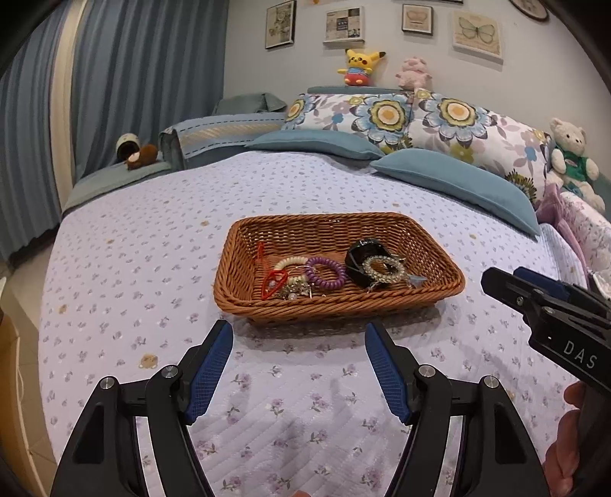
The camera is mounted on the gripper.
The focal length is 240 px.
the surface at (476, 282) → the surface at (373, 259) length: 21.2 cm
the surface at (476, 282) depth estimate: 31.6 cm
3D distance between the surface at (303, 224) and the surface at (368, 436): 29.3 cm
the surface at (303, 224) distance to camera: 35.8 cm
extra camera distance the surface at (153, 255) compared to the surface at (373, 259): 7.4 cm
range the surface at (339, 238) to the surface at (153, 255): 32.1 cm
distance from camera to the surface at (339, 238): 36.6 cm
